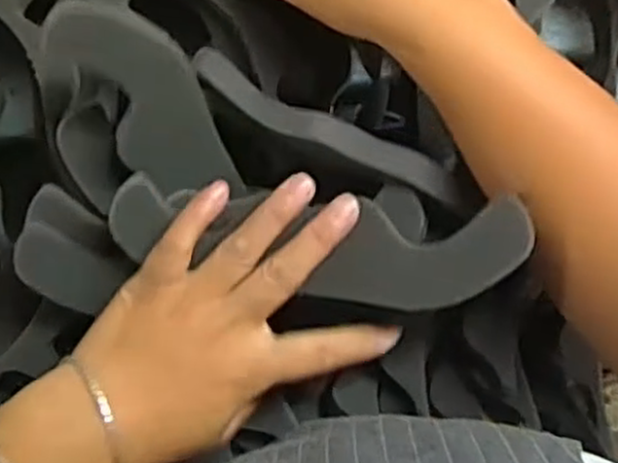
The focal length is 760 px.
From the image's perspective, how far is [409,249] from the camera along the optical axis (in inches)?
14.53

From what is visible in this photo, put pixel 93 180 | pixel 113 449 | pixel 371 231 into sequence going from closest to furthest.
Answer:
1. pixel 113 449
2. pixel 371 231
3. pixel 93 180

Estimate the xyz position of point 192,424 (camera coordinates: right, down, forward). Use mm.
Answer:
(-54, 90, 353)

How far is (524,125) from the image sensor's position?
13.90 inches

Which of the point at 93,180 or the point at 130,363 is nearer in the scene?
the point at 130,363

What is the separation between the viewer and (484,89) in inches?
14.00

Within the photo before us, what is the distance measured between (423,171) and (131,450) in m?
0.192

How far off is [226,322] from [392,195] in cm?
10.6

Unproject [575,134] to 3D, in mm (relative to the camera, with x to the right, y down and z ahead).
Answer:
(120, -44, 345)

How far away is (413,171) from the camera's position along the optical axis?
1.245 ft

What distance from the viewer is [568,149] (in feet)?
1.140

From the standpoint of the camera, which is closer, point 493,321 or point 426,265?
point 426,265

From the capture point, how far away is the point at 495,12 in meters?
0.360

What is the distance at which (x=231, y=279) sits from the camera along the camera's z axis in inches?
14.51

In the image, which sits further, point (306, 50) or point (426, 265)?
point (306, 50)

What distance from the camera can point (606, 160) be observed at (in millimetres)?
342

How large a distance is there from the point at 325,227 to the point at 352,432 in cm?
9.9

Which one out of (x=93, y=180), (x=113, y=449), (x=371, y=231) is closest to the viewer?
(x=113, y=449)

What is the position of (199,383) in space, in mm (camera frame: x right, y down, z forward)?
(-51, 71, 353)

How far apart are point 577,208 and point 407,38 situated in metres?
0.111

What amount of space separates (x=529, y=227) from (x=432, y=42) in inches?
3.81

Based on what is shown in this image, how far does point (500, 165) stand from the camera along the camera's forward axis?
36.3cm

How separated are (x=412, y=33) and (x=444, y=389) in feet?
0.677
